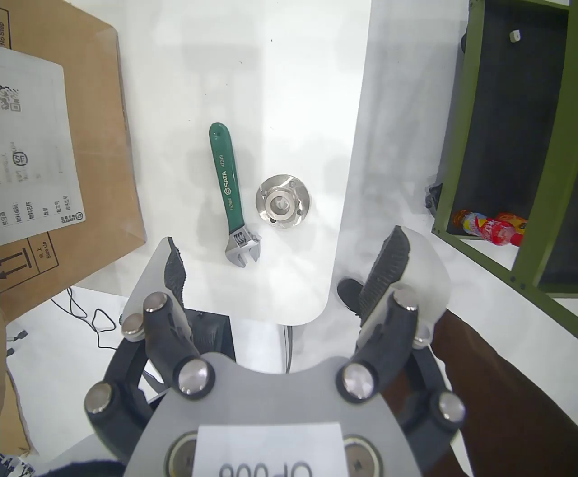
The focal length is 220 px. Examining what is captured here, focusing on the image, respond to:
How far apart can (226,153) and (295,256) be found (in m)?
0.13

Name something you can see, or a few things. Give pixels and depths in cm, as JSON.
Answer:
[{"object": "wrench", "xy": [225, 166], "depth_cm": 22.0}, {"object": "worktop", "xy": [289, 67], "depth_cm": 18.7}, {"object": "flange", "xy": [282, 200], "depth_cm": 22.5}]

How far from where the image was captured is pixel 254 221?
24.4cm

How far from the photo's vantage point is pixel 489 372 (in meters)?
0.41

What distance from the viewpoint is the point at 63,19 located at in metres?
0.16

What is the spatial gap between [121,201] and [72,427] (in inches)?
115.60

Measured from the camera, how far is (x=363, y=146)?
2.458 feet

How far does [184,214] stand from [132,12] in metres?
0.21

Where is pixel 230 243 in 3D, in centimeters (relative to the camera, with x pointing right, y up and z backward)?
(-5.6, -1.4, -24.9)

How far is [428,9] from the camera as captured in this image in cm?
58.0

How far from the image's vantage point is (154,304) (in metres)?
0.07

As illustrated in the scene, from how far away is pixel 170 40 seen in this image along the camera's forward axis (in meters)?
0.20

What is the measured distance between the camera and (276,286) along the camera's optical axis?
266mm

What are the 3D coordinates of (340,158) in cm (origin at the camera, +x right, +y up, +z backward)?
(5.8, 7.0, -20.6)

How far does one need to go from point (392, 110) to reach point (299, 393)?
0.87 meters

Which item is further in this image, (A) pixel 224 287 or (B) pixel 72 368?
(B) pixel 72 368

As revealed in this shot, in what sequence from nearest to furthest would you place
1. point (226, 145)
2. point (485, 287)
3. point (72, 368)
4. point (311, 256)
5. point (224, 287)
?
point (226, 145) < point (311, 256) < point (224, 287) < point (485, 287) < point (72, 368)

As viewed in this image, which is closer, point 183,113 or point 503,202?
point 183,113
